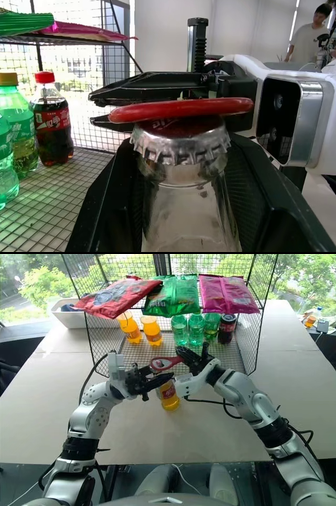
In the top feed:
distance from point (244, 88) to the crown cap at (180, 143)? No need to be exact. Use a full sentence. The actual distance between point (244, 88) and the crown cap at (180, 143) is close to 78mm.
distance from point (323, 184) to point (149, 116)? No need to be exact. Use a full sentence. The actual distance between point (323, 184) and point (149, 116) is close to 393mm.
distance from point (165, 80) to point (256, 133)? No need to be exact. Use a full sentence. The actual distance between point (165, 80) and point (256, 133) is close to 60mm.
distance from point (84, 208) to point (331, 138)? No need to be exact. Use a full sentence. The actual distance between point (84, 208) and point (331, 138) is close to 98mm.
Depth comparison between the crown cap at (180, 143) and point (244, 88): which is farther? Use a full sentence. Comparing how far the crown cap at (180, 143) and point (244, 88) are from the camera, the farther is point (244, 88).
Estimate the distance between the camera and point (331, 138). No need to be exact. Tell me briefly. The distance from the camera to point (331, 138) is 93mm.
What distance is point (256, 133) from the camera at? No need to be exact. Use a full sentence. Relative to the camera, point (256, 133) sits at a depth of 128mm.
Tell me how much more distant point (323, 184) is than point (84, 208). No need to be exact. Use a full sentence. From the camera, point (323, 184) is more distant than point (84, 208) by 292mm.
